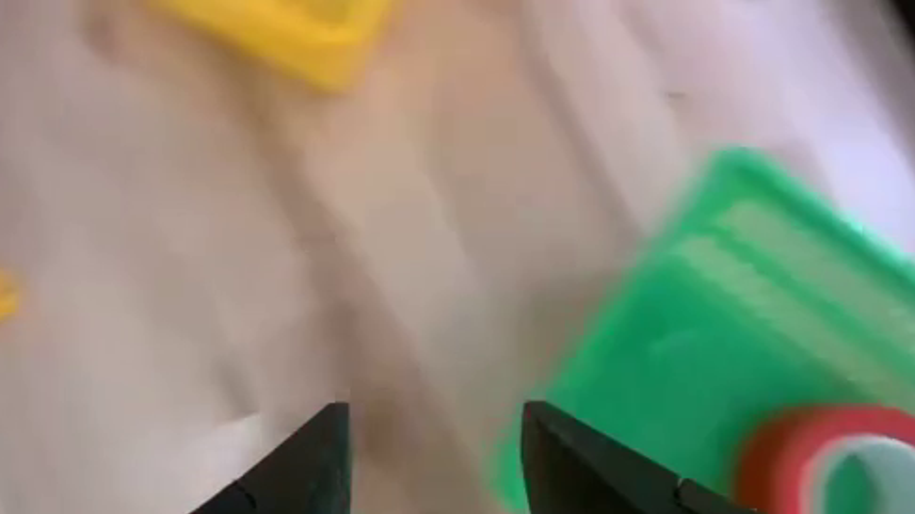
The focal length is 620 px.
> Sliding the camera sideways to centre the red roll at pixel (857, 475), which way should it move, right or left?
right
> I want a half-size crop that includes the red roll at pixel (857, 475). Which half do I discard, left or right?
left
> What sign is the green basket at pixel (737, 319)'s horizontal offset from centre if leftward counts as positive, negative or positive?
negative
